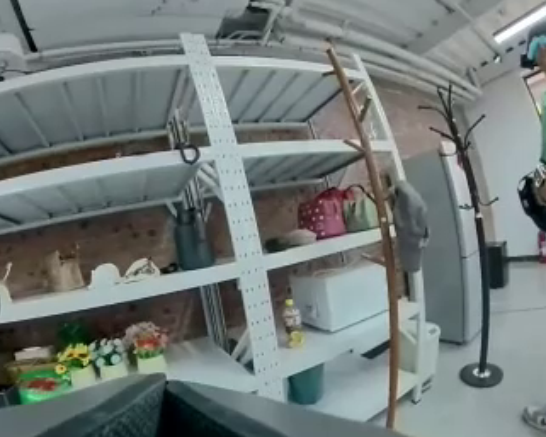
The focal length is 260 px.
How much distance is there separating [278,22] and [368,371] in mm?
2355

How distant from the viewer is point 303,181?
6.025ft

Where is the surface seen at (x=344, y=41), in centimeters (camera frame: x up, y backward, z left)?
(148.2, -213.4, -69.0)

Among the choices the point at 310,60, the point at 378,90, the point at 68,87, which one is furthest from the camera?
the point at 378,90

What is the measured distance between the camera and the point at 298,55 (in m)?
2.060

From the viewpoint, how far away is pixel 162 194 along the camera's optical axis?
48.39 inches

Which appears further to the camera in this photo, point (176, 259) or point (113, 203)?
point (176, 259)

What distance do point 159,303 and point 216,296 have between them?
0.336m

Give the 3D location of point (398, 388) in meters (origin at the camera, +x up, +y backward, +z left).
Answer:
(-0.877, -1.286, -0.758)

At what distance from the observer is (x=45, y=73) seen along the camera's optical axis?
63.3 centimetres

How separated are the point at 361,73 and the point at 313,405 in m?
1.779

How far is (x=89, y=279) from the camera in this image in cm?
110.9

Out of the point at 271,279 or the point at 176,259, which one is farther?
the point at 271,279

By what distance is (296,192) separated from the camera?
73.13 inches

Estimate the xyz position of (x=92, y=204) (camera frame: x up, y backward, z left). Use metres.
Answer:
(0.093, -1.056, 0.867)

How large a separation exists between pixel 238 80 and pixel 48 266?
124.1cm

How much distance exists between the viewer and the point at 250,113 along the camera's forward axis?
1.575m

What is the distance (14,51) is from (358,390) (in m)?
2.356

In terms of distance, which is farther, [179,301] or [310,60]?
[310,60]

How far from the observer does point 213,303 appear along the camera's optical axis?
1.367m

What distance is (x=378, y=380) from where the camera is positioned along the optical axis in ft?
4.569

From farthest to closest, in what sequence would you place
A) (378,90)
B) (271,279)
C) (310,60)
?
(378,90) → (310,60) → (271,279)

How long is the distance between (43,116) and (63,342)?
107.4 centimetres
